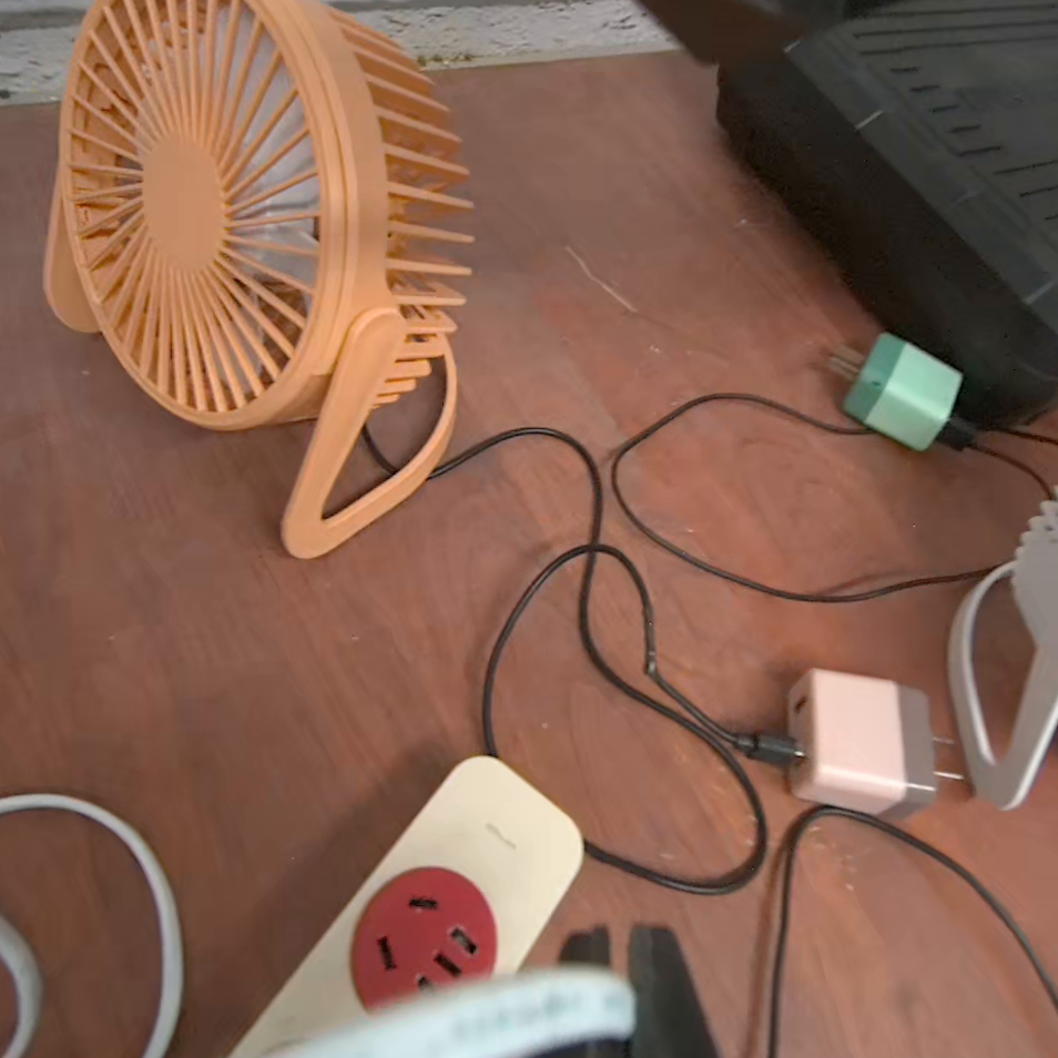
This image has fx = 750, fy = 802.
quick depth q: does the mint adapter need to go farther from the cam or closer to the cam to get to the power strip?
Closer.
To bring the power strip over to the mint adapter, does the robot need to move it down or up in the image?
Up.
Is the mint adapter less broad than 3.4cm?
No.
Imagine someone sliding the end red socket over to the mint adapter. Right or left, in the image?
Right.
For the mint adapter, the stationary target, which direction must the power strip be moved horizontally in the image?
Right.
To reach the end red socket, which is stationary, would the mint adapter move closer to the camera or farther from the camera?
Closer.
